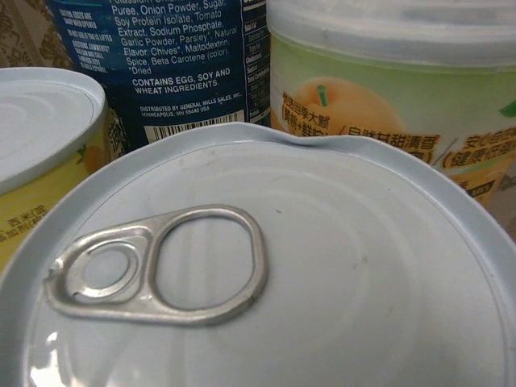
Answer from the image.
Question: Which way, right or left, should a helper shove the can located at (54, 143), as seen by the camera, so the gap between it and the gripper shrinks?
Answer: Right.

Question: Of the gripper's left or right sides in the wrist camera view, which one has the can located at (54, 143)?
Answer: Left.

